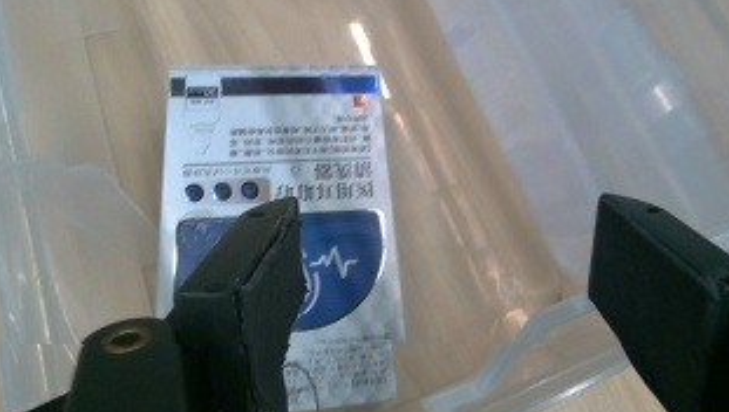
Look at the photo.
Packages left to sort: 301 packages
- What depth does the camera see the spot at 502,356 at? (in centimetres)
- 22.4 centimeters
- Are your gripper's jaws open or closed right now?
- The jaws are open, with a wide gap between them.
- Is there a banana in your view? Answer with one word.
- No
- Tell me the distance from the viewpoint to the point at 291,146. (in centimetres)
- 20.9 centimeters
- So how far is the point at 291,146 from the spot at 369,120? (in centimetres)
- 3.4 centimeters
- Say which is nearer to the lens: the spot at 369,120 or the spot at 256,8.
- The spot at 369,120
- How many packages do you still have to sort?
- I still have 301 packages to sort.
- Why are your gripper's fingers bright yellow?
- They're black, not yellow.
